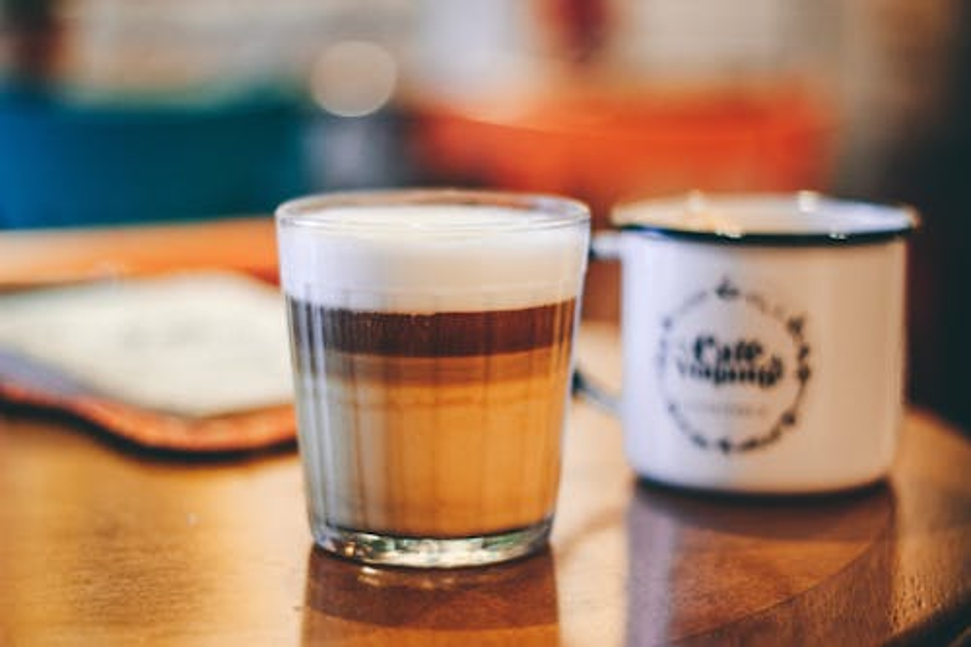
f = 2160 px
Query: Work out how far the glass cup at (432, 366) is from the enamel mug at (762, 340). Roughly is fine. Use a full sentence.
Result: The estimated distance from the enamel mug at (762, 340) to the glass cup at (432, 366) is 10 cm.
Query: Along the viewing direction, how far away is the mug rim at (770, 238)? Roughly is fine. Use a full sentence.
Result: The image puts the mug rim at (770, 238) at a depth of 57 cm.
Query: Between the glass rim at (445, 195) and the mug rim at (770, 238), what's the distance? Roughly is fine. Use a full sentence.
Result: The direct distance between the glass rim at (445, 195) and the mug rim at (770, 238) works out to 9 cm.
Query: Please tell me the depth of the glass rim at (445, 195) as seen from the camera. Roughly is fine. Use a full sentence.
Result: The glass rim at (445, 195) is at a depth of 58 cm.
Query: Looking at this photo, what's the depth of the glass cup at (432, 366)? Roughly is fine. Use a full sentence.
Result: The glass cup at (432, 366) sits 52 cm from the camera.
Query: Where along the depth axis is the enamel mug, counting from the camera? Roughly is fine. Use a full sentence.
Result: The distance from the camera to the enamel mug comes out to 57 cm.
